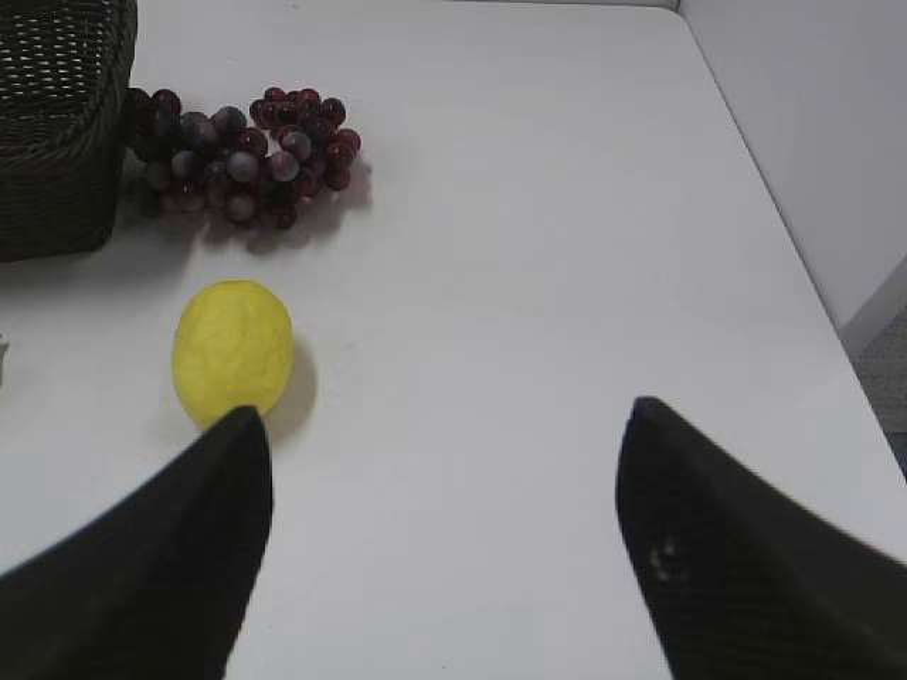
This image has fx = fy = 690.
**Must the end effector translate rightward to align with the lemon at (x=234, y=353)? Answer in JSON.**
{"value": false}

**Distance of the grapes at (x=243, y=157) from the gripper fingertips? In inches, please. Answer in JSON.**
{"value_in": 13.9}

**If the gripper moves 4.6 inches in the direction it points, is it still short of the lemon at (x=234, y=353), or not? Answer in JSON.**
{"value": true}

